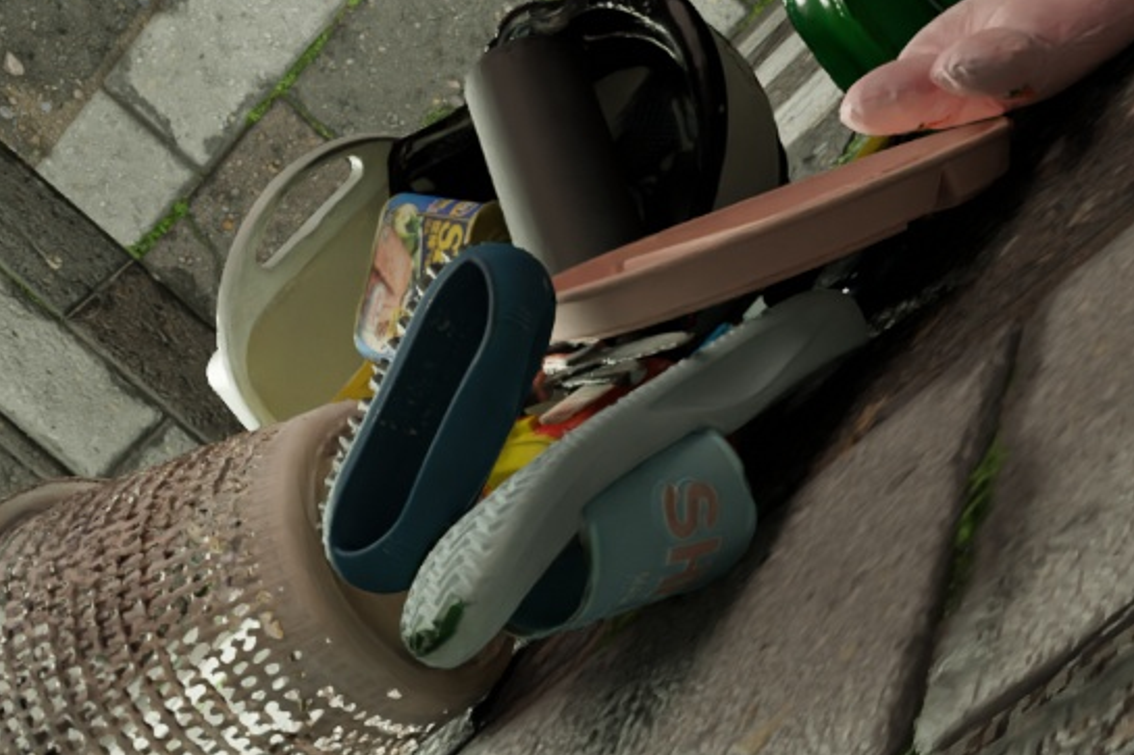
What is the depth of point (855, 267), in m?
0.844
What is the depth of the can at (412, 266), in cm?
104.9
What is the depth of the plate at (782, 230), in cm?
82.8
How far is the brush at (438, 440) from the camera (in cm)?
72.5
